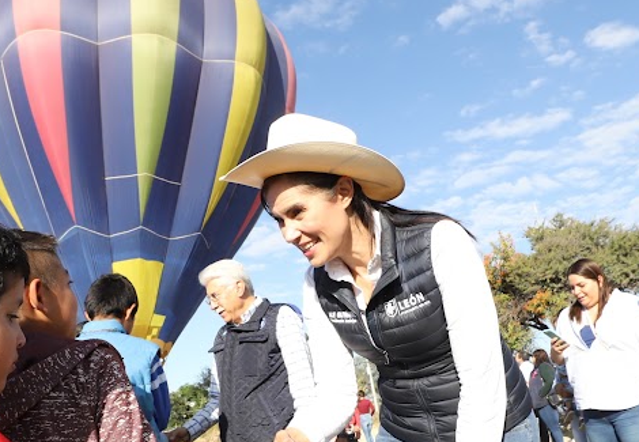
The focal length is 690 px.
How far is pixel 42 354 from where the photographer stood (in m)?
1.62

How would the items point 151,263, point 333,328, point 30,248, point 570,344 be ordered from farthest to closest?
point 151,263 > point 570,344 > point 333,328 > point 30,248

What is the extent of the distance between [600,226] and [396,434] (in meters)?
33.0

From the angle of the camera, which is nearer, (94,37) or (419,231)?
(419,231)

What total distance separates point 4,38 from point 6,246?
541 inches

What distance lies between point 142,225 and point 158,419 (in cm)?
1011

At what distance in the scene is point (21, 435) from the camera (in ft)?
5.10

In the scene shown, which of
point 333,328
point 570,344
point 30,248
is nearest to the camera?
point 30,248

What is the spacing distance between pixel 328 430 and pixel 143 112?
1181 centimetres

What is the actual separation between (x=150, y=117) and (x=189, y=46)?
183 centimetres

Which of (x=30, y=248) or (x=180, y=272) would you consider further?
(x=180, y=272)

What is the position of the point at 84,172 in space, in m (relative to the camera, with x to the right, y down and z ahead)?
(-4.54, -0.96, 13.01)

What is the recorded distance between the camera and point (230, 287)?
396cm

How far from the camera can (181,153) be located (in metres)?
13.8

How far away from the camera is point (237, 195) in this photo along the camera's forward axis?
14.8m

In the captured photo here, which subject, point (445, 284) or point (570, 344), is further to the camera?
point (570, 344)

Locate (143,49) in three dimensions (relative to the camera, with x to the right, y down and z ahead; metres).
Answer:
(-3.42, -3.30, 13.31)

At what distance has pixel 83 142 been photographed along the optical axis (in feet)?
42.5

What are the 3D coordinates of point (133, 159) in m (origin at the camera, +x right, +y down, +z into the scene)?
(-3.61, -1.19, 13.19)

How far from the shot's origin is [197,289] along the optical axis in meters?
14.7

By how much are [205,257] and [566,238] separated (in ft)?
70.5

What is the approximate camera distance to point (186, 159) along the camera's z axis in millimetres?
13920

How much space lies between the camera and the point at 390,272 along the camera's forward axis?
7.01ft
